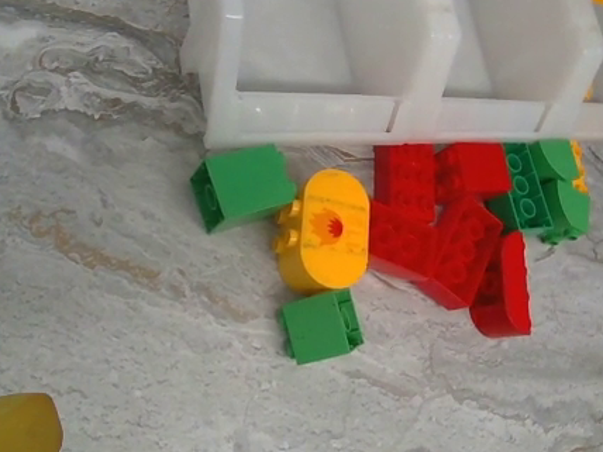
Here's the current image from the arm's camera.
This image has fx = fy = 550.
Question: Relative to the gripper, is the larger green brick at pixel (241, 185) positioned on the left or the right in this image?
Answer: Left

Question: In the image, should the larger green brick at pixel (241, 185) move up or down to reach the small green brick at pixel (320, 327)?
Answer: Down

